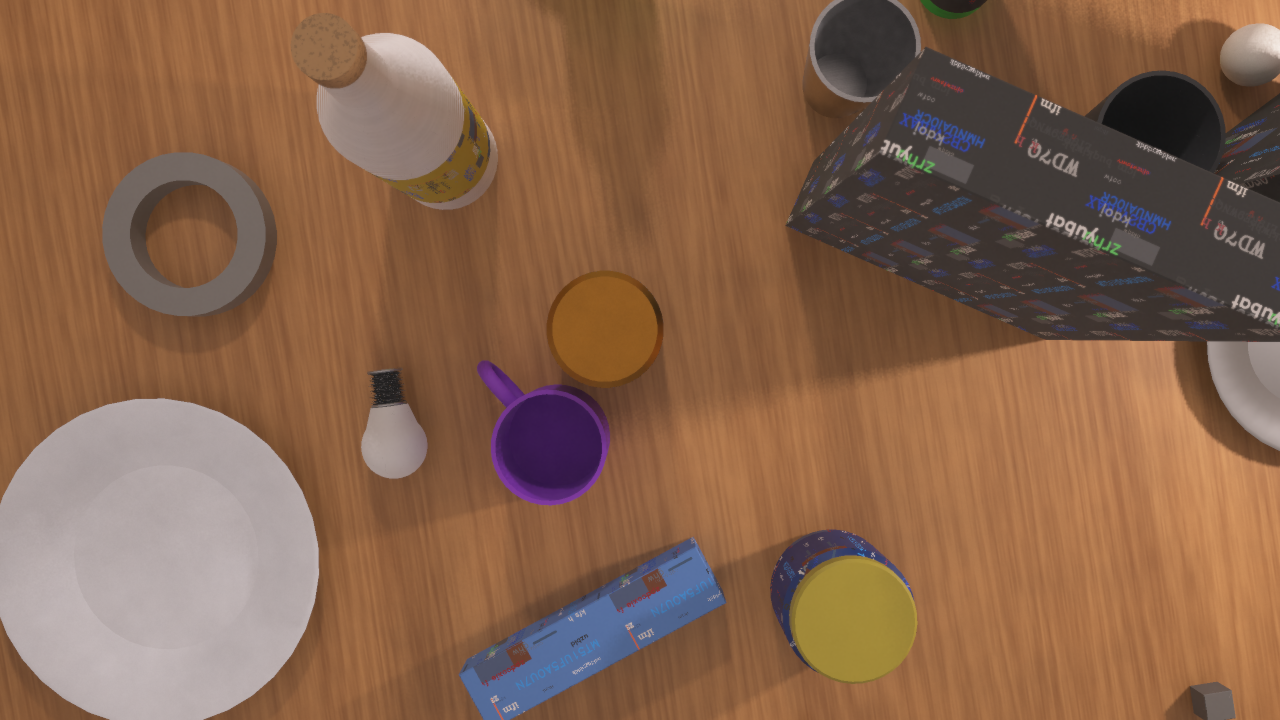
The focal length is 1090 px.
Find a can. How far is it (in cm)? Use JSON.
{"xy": [605, 329], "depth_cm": 68.0}
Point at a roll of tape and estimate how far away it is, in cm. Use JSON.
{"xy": [137, 212], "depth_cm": 76.9}
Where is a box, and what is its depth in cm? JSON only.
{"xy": [592, 633], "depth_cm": 75.6}
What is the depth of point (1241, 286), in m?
0.476
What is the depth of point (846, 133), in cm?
64.5
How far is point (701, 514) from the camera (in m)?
0.793
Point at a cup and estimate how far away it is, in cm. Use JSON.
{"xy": [857, 54], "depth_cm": 77.3}
